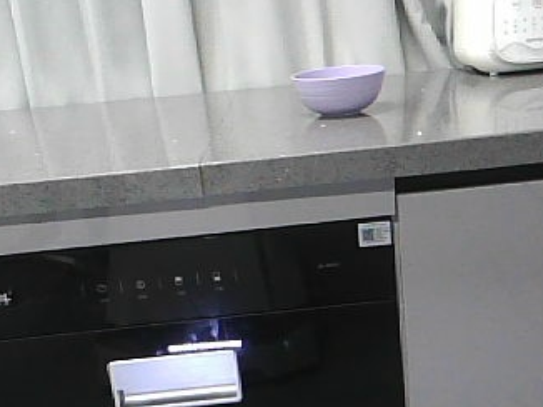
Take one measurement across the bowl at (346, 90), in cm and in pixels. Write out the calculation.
Real size ≈ 11.1 cm
Opposite edges: (298, 90), (378, 90)
Size in the image = 378 - 298 = 80 px
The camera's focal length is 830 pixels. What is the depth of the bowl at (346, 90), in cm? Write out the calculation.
Depth = focal length × real size / size in the image = 830 × 11.1 / 80 = 115.2 cm
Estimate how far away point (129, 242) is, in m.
1.016
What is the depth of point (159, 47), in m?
1.546
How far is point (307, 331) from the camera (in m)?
1.072
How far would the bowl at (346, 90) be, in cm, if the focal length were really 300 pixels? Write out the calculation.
Depth = focal length × real size / size in the image = 300 × 11.1 / 80 = 41.6 cm
